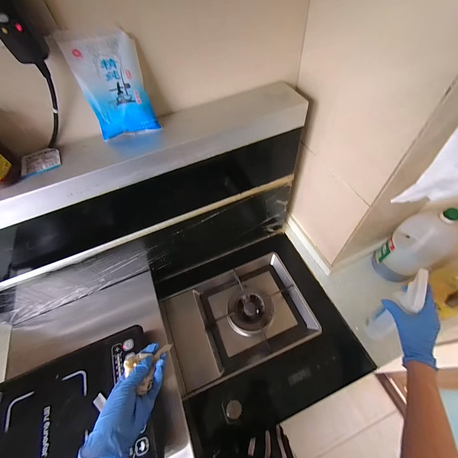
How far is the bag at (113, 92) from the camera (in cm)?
39.8
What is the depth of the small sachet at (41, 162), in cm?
42.5
